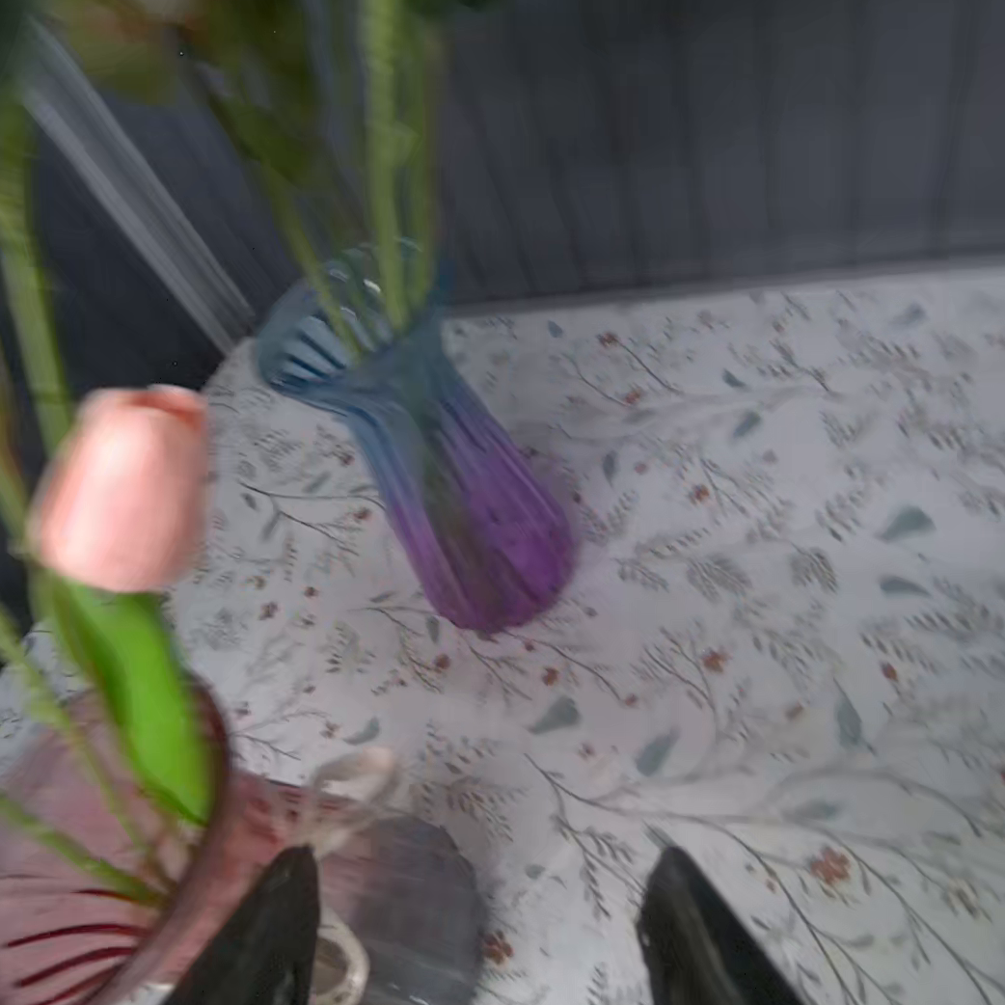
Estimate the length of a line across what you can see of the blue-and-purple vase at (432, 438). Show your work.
True size ≈ 20.6 cm
Endpoints: (341, 315), (553, 600)
Size in the image = √((553 - 341)² + (600 - 315)²) = 355 px
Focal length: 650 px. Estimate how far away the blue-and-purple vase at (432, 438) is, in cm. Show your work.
Depth = focal length × true size / size in the image = 650 × 20.6 / 355 = 37.7 cm
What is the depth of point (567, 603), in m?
0.427
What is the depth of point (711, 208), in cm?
53.6
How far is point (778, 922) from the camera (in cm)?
29.1
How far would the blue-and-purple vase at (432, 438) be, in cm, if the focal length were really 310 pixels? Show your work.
Depth = focal length × true size / size in the image = 310 × 20.6 / 355 = 18.0 cm
